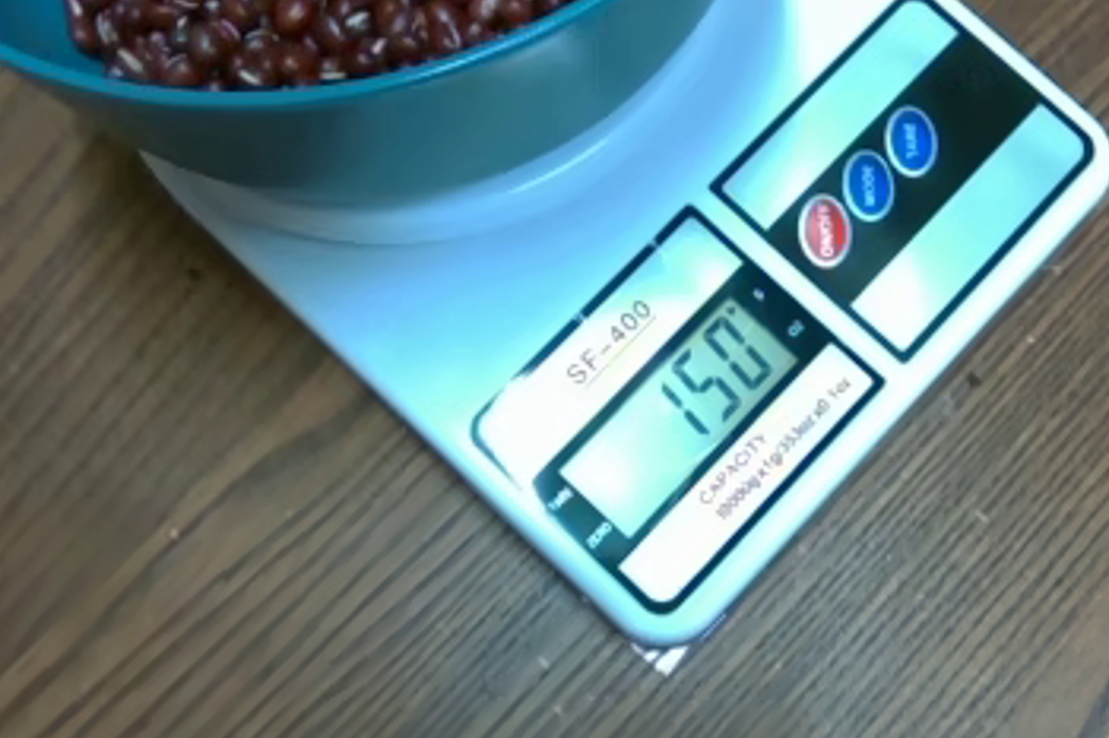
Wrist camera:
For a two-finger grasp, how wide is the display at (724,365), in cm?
around 2.1 cm

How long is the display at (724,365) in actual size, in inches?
around 2.0 in

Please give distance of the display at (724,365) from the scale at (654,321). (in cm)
around 1.7 cm

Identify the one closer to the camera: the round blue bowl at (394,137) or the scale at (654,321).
the round blue bowl

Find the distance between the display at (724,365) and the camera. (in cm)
around 21.3 cm

